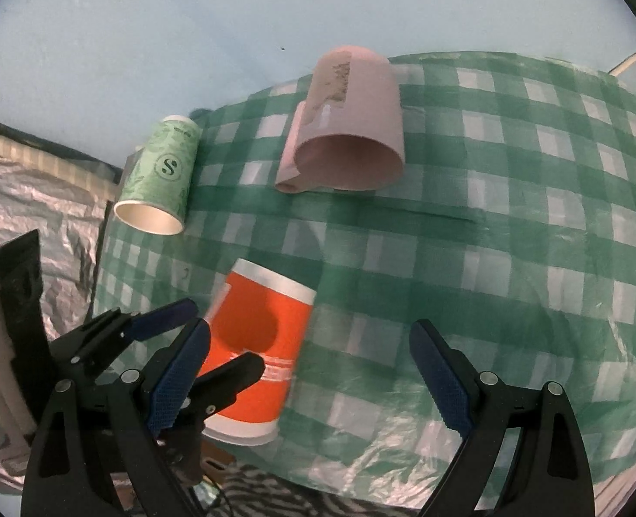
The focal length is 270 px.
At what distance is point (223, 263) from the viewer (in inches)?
9.47

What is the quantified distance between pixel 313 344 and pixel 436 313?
91 mm

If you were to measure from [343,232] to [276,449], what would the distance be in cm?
19.1

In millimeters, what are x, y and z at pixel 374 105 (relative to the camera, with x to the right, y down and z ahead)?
(34, -90, 137)

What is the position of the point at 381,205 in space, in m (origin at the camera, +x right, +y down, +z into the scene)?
(0.046, -0.039, 0.190)

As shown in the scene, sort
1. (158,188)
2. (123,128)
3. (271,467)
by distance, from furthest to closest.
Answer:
(123,128) > (158,188) > (271,467)

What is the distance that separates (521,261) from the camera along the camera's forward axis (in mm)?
141

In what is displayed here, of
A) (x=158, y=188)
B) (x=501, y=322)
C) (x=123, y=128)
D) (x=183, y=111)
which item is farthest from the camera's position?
(x=123, y=128)

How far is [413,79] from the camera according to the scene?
0.642ft

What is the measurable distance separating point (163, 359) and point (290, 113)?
0.251 meters

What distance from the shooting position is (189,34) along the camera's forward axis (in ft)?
0.584

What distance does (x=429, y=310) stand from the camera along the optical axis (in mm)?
163

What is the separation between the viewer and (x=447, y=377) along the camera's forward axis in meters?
0.077

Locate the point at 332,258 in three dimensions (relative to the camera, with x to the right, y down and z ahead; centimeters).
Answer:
(1.1, 0.0, 19.8)

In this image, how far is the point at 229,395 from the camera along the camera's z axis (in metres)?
0.107

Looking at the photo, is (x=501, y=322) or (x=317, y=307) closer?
(x=501, y=322)

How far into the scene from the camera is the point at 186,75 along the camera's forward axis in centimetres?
24.0

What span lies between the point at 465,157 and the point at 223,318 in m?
0.199

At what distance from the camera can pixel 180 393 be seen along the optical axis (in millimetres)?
76

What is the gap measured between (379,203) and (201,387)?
16.5cm

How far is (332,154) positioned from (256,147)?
10.6cm

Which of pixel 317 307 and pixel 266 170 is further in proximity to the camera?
pixel 266 170

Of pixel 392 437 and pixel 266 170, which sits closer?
pixel 392 437
